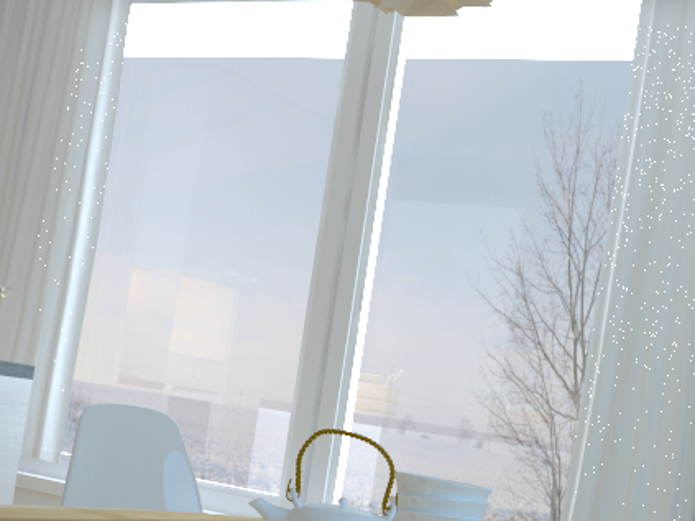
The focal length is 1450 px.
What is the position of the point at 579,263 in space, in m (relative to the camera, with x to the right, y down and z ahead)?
(0.72, 0.01, 4.58)

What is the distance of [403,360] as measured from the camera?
4801 millimetres

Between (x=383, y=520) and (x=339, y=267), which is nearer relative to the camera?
(x=383, y=520)

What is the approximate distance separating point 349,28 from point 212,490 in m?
1.68

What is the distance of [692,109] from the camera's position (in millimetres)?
4309

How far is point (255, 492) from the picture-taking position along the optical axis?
4.97 m

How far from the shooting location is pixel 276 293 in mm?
5067

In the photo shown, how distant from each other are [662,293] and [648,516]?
636 millimetres

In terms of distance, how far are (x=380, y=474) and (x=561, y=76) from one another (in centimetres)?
141

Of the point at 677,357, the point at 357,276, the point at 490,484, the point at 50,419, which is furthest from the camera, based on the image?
the point at 50,419

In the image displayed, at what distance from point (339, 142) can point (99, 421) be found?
205cm

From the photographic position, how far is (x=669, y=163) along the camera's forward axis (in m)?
4.32

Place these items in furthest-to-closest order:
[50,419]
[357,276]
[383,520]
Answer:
[50,419]
[357,276]
[383,520]

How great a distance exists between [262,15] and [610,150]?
4.69ft

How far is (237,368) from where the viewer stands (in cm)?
509

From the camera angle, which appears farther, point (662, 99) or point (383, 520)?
point (662, 99)

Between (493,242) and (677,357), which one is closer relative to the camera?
(677,357)

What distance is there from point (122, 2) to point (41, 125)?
0.55m

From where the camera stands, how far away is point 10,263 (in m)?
5.37

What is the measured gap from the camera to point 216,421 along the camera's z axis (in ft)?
16.7

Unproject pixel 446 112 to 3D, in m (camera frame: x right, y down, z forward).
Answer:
(0.33, -0.49, 4.87)

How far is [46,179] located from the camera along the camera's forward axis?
542 centimetres

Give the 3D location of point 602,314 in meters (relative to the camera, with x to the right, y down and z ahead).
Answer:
(0.76, 0.16, 4.39)
